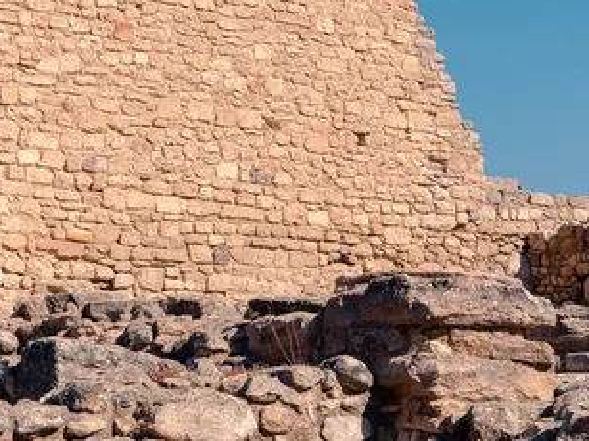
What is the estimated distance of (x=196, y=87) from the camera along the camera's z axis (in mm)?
13877

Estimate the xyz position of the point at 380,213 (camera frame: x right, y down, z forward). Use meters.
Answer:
(0.91, -0.07, 14.81)

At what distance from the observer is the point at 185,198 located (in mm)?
13681

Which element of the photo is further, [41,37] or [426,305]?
[41,37]

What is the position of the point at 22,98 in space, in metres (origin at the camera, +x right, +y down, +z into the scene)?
(-2.52, -1.13, 12.88)

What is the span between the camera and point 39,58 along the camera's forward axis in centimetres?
1305

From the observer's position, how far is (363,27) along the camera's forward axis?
15.0 m

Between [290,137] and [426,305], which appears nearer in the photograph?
[426,305]

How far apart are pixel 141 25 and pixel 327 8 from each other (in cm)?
220

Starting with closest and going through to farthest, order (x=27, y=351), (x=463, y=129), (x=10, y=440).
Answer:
(x=10, y=440) < (x=27, y=351) < (x=463, y=129)

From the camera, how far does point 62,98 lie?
13114 mm

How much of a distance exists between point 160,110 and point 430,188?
10.6ft

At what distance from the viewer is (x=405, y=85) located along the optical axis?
15.2 metres

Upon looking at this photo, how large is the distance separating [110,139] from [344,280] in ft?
10.5

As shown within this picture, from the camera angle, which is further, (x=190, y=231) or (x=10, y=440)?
(x=190, y=231)

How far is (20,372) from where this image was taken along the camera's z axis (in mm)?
7869

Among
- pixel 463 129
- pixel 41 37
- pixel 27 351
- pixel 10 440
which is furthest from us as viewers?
pixel 463 129

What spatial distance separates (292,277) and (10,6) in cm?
383

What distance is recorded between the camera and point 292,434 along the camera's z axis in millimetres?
6988

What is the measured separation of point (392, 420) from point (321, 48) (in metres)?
7.91

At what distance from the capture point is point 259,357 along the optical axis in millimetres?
8469

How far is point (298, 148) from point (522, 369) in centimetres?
730

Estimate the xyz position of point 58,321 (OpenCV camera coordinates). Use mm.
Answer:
(-1815, 775, 10748)
